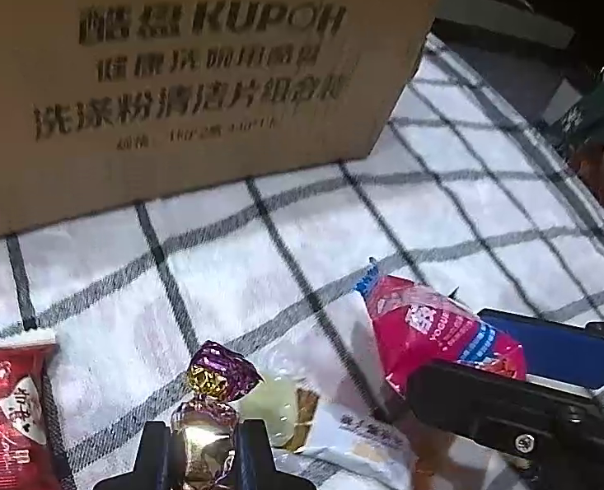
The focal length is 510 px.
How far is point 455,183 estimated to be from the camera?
1.006 feet

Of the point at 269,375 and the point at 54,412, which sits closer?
the point at 54,412

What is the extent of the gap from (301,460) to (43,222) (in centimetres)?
13.7

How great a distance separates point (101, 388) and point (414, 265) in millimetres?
157

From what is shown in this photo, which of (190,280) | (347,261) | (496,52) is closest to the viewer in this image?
(190,280)

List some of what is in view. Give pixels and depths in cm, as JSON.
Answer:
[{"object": "pale candy", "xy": [278, 412], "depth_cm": 16.1}, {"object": "purple-and-gold twist-wrapped candy", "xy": [204, 460], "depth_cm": 10.8}, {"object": "red snack packet", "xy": [7, 423], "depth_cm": 12.1}, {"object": "open cardboard box", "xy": [142, 27], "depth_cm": 14.6}]

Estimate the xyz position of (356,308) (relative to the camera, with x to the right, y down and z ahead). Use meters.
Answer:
(0.023, 0.027, 0.215)

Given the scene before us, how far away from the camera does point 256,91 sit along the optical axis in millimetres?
198

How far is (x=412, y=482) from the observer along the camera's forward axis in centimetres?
16.3

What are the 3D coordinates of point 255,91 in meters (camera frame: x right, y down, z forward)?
(-0.017, -0.062, 0.198)

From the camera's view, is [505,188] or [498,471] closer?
[498,471]

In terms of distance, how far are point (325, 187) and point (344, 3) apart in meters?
0.101

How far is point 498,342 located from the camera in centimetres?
14.1

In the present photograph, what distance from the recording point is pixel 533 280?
272 mm

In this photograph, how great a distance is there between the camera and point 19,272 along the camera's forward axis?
17.4 centimetres

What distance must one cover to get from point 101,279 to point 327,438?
0.341 feet

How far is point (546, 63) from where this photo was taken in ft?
10.517

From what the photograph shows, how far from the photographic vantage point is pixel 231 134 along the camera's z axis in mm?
211
